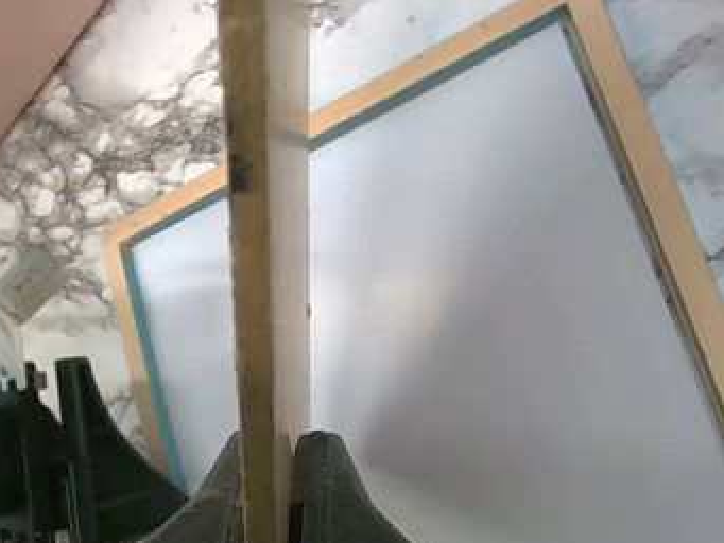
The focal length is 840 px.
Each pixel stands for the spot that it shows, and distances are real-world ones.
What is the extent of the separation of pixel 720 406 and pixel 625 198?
10.9 centimetres

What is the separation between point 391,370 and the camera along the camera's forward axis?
0.46m

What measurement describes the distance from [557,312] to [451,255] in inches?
2.59

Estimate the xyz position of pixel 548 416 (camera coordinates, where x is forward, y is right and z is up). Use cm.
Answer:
(41.8, 9.4, -7.3)

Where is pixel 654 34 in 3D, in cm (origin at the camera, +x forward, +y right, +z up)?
(42.2, 14.3, 11.5)

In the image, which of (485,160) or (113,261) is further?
(113,261)

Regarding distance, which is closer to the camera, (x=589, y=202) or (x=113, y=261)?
(x=589, y=202)

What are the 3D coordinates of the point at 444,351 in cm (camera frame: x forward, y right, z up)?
(44.8, 4.4, -4.3)

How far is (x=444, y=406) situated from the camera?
443 mm

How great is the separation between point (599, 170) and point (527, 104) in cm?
5.3

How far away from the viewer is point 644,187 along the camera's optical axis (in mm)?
413

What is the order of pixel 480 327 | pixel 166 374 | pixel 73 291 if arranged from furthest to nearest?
pixel 73 291
pixel 166 374
pixel 480 327

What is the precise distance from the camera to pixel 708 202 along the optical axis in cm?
39.9

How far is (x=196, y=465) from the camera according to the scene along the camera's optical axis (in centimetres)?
51.2

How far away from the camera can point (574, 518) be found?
40.4 centimetres

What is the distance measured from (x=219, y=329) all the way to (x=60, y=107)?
225 mm

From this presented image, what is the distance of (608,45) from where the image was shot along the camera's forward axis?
43.1 centimetres

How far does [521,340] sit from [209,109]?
256mm

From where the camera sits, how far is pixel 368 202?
1.582 ft

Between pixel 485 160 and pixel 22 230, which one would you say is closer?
pixel 485 160

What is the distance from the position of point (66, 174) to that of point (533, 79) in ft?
1.11

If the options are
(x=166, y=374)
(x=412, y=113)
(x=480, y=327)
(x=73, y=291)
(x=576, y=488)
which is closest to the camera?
(x=576, y=488)

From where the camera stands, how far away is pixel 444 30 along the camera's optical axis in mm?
476
